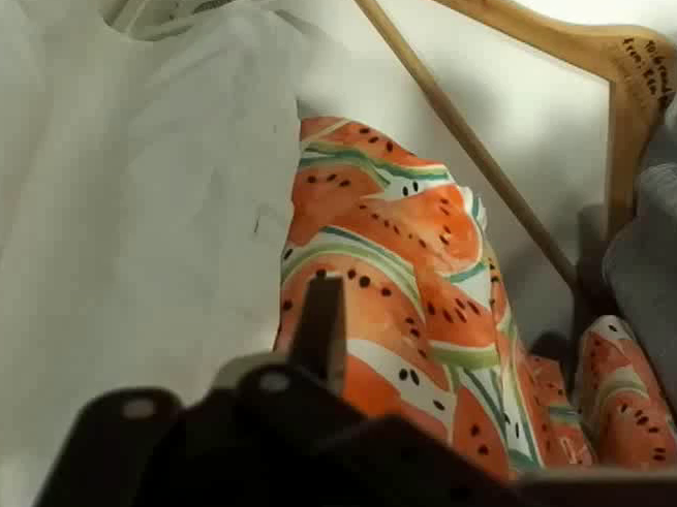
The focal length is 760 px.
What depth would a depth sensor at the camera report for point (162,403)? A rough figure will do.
The camera is 4 in from point (162,403).
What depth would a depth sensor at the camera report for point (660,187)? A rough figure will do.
The camera is 21 in from point (660,187).
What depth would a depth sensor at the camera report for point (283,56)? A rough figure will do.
The camera is 17 in from point (283,56).
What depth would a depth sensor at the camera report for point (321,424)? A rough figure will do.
The camera is 4 in from point (321,424).
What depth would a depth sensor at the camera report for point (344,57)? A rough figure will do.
The camera is 20 in from point (344,57).
